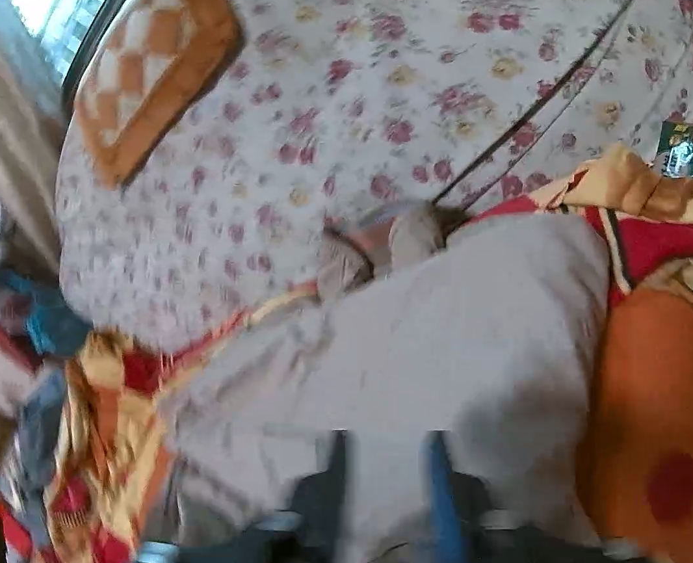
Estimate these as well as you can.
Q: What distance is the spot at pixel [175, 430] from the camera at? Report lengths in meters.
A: Around 0.349 m
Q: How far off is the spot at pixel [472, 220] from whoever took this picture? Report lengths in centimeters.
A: Around 36.9 cm
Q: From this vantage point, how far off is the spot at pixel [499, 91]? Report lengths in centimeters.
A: Around 31.1 cm
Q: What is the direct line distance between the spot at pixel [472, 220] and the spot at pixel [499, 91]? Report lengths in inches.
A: Around 5.0 in
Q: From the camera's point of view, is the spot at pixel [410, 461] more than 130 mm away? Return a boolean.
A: True
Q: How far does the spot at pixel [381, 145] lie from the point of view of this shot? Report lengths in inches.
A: Around 15.2 in
